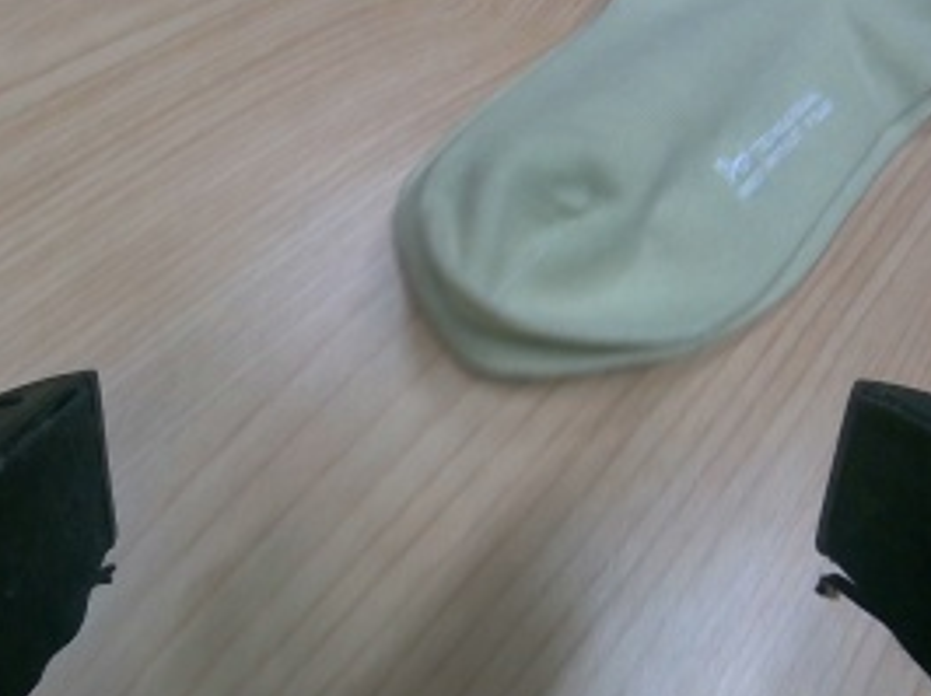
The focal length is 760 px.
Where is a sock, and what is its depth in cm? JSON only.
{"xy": [621, 215], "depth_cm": 15.0}
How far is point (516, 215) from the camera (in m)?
0.143
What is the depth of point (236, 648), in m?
0.120
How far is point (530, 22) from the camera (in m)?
0.189
